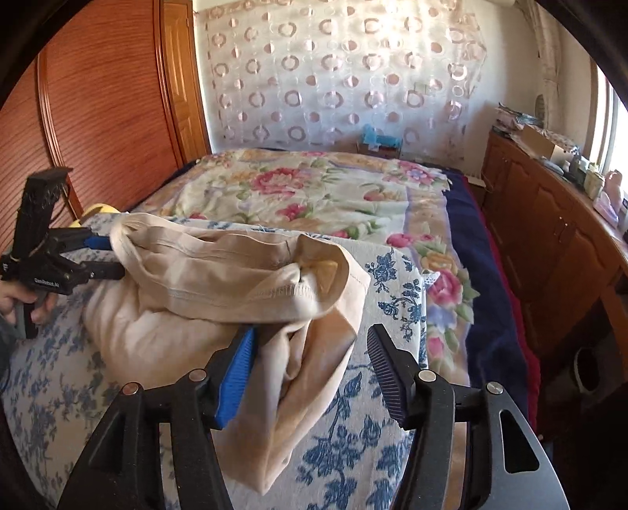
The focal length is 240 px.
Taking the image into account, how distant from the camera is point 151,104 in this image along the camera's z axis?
791mm

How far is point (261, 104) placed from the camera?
1639mm

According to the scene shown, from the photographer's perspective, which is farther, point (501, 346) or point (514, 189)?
point (514, 189)

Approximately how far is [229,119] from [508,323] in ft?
7.620

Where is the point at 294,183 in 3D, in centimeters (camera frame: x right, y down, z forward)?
(-7.6, -37.5, 105.2)

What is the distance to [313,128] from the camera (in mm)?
1722

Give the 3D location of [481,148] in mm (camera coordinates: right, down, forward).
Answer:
(1342, -939, 1414)

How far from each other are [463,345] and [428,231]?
0.439 metres

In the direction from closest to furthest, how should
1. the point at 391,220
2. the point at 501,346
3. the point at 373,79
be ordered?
the point at 501,346 < the point at 391,220 < the point at 373,79

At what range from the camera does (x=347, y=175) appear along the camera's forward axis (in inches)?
42.60

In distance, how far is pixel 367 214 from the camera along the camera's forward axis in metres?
0.861

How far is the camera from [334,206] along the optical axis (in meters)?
0.908

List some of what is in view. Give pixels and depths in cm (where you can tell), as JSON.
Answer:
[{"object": "pink floral quilt", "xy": [314, 196], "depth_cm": 96.9}, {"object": "wooden wardrobe", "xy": [99, 98]}]

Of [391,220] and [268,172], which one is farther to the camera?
[268,172]

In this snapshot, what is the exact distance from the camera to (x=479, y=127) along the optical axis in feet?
4.286

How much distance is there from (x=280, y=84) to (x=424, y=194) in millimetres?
1436

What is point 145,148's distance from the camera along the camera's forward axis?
86.6cm

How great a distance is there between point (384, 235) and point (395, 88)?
1.373m
